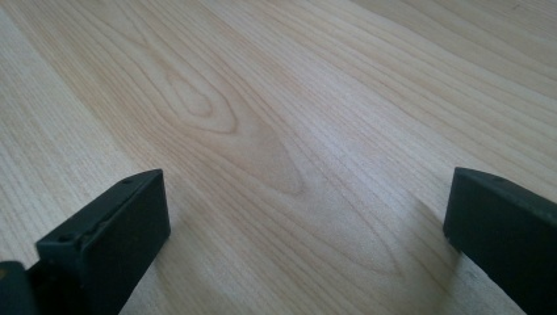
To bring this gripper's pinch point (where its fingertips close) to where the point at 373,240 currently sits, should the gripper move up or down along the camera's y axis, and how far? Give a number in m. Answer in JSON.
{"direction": "down", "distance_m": 0.021}

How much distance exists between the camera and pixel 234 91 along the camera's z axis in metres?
0.123

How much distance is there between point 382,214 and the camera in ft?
0.323

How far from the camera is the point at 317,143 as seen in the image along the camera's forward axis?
0.365 ft

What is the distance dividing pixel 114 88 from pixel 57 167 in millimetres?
40

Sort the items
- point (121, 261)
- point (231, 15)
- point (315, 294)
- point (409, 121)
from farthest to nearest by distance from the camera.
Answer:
point (231, 15)
point (409, 121)
point (315, 294)
point (121, 261)

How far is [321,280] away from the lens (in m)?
0.089

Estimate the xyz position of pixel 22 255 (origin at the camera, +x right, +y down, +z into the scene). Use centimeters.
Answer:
(-8.3, 3.2, 9.2)

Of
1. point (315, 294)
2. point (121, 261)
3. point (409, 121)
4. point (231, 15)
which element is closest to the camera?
point (121, 261)

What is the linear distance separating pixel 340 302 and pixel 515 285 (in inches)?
1.73

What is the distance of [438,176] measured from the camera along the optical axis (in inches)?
4.12

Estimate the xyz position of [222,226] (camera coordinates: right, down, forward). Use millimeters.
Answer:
(-19, 24, 97)

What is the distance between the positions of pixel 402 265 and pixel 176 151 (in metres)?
0.089

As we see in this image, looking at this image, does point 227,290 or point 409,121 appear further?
point 409,121

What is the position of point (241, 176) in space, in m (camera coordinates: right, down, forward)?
(-0.014, 0.007, 0.105)

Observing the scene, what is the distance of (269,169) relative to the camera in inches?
4.19

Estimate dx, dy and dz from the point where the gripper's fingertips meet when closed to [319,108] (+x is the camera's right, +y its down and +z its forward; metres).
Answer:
(0.009, -0.027, 0.006)

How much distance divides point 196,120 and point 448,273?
105 mm

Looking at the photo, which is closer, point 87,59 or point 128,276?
point 128,276

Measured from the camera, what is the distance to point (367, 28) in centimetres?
14.1

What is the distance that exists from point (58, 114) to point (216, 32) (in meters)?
0.078

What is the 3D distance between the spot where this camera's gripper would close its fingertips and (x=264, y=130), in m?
0.022

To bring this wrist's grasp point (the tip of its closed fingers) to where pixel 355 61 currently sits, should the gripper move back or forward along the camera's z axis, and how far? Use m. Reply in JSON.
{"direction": "forward", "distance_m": 0.018}

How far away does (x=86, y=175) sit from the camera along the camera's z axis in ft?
0.347

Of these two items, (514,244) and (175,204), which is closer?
(514,244)

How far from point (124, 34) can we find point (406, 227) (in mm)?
153

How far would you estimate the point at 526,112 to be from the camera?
0.385 feet
